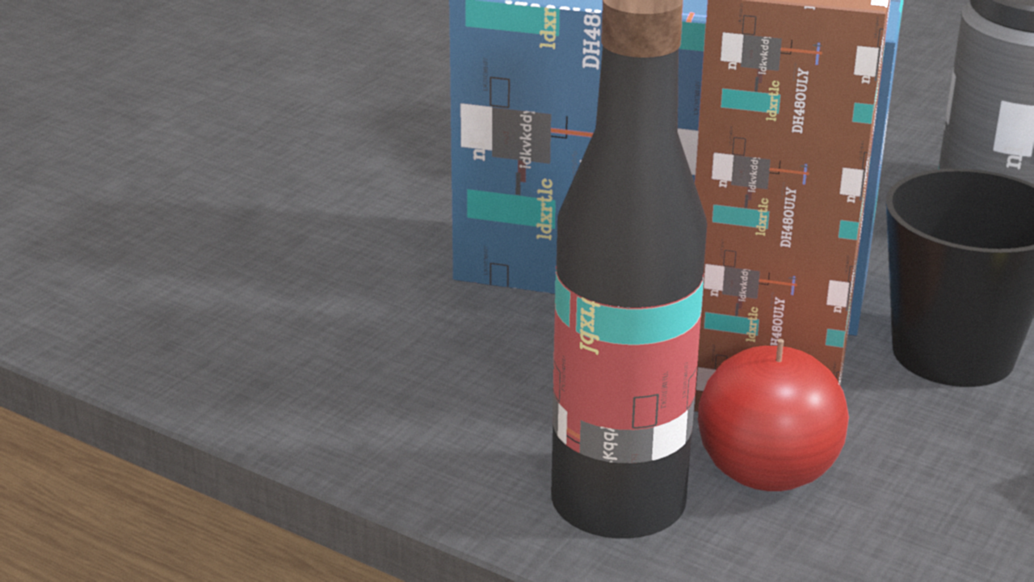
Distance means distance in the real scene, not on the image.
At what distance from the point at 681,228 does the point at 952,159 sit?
364 mm

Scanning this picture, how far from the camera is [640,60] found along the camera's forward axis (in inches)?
24.39

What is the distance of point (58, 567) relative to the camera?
179.8cm

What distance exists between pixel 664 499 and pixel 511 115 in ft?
0.76

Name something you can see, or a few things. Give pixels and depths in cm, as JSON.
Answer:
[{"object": "bottle", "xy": [628, 292], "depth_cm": 65.2}]

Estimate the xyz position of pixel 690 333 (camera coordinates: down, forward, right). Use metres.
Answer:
(0.017, 0.676, 0.070)

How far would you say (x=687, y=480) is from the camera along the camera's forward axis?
28.65 inches

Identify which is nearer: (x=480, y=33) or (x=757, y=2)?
(x=757, y=2)

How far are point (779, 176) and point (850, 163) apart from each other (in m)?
0.03

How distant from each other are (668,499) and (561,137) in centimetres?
21.5

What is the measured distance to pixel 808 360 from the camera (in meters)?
0.73

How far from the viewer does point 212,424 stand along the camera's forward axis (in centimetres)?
78.4

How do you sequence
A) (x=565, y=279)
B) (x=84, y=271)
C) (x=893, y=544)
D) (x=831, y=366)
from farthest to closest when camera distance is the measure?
(x=84, y=271) → (x=831, y=366) → (x=893, y=544) → (x=565, y=279)

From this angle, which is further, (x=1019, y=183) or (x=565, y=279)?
(x=1019, y=183)

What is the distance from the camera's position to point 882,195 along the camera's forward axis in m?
0.99

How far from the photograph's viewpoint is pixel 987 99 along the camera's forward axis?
920 millimetres

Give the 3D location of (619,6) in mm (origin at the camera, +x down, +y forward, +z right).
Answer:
(-104, 615, 38)

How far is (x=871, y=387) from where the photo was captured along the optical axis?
0.81 meters
